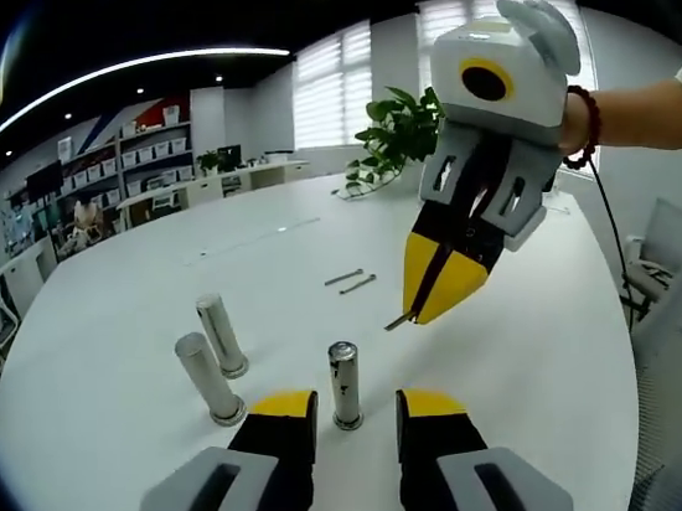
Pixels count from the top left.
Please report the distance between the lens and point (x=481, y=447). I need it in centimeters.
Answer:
approximately 5.4 cm
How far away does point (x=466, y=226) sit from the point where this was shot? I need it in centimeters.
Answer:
approximately 13.0 cm
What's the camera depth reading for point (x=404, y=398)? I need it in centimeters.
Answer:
approximately 9.1 cm
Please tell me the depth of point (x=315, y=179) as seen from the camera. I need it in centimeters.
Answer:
approximately 122.4 cm
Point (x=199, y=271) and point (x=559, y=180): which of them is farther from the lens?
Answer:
point (x=559, y=180)
